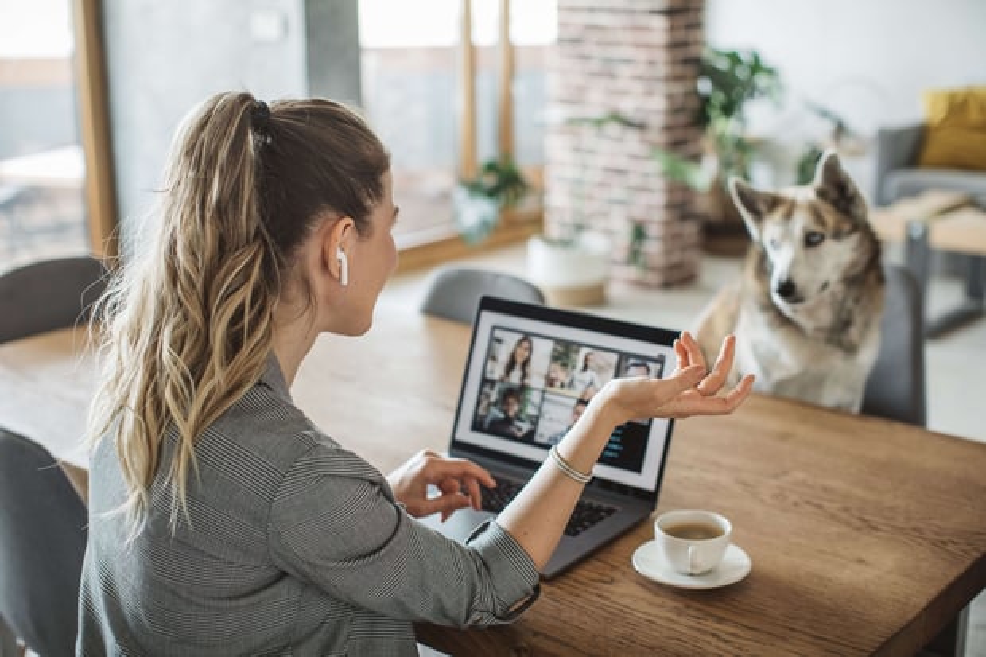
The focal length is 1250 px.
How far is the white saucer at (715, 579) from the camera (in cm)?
152.1
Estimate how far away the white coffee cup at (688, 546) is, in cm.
151.7
